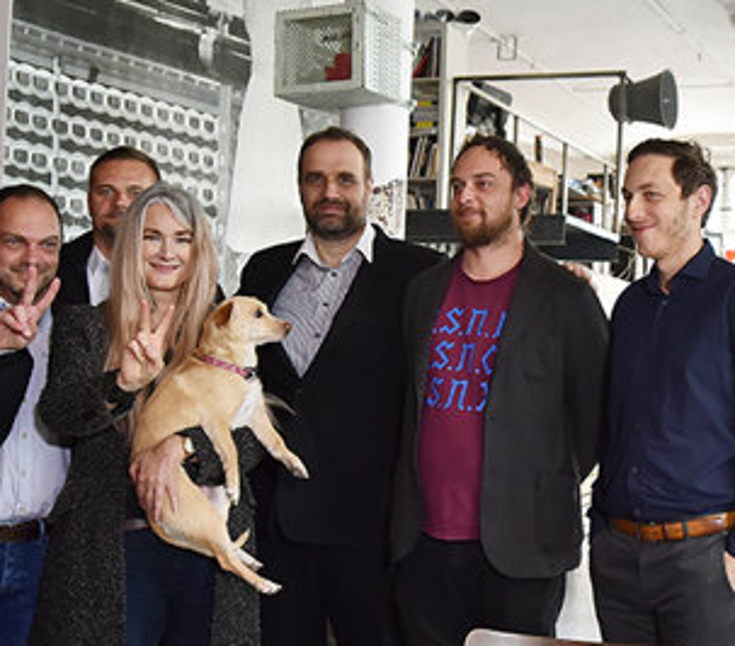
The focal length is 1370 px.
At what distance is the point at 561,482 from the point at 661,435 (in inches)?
10.2

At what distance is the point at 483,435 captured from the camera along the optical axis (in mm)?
3077

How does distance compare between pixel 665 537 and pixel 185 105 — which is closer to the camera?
pixel 665 537

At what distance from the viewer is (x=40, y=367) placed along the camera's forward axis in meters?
3.04

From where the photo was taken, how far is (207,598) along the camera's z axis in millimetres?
2825

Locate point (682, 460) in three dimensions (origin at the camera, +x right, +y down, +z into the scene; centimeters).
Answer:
(68, 29, 292)

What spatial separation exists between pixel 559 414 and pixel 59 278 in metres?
1.25

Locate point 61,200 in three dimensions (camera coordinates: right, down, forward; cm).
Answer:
(-122, -49, 554)

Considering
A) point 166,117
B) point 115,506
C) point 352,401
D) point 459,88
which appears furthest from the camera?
point 459,88

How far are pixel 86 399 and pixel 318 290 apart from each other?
0.80 metres

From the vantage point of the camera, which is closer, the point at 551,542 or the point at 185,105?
the point at 551,542

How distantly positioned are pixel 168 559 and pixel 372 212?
75.7 inches

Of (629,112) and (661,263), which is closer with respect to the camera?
(661,263)

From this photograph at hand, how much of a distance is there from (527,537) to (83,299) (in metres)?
1.20

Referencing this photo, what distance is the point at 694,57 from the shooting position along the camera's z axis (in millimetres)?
14065

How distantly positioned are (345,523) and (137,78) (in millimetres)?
3146

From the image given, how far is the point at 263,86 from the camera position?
660 cm

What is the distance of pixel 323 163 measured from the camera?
326cm

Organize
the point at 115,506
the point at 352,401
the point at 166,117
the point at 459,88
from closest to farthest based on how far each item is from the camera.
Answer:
the point at 115,506 < the point at 352,401 < the point at 166,117 < the point at 459,88

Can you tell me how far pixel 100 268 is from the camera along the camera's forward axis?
3.39 meters

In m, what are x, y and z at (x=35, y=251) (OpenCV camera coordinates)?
(-0.70, -0.15, 2.92)

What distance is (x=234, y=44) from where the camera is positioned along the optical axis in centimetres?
637

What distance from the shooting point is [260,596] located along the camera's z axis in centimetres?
319
